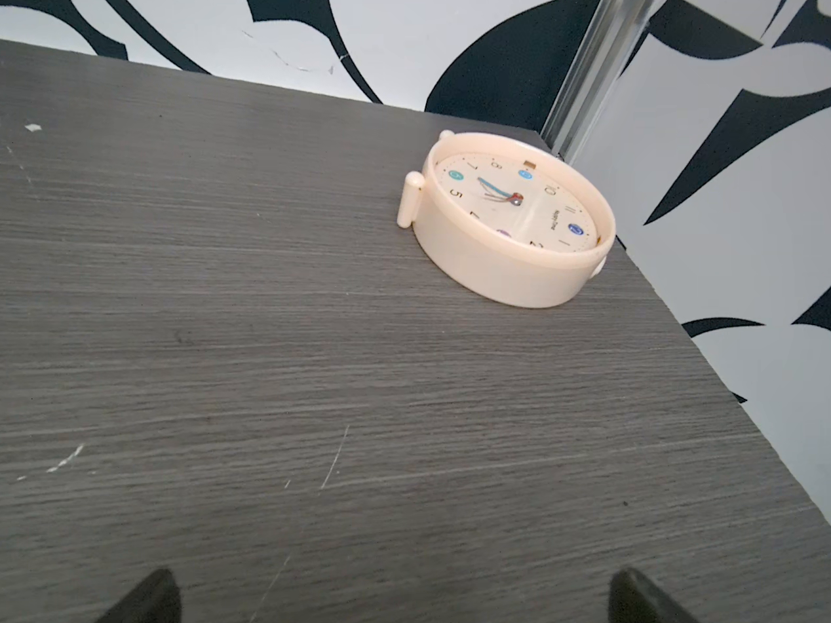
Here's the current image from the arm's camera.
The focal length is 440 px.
**Question:** In the wrist camera image, what side-to-side and up-down translation aligns the tool tip with the cream clock in centimetres?
**Answer:** 6.7 cm to the right / 2.9 cm up.

**Question:** Would moving the gripper 9 cm in its pointing direction leave it still before the cream clock?
**Answer:** Yes.

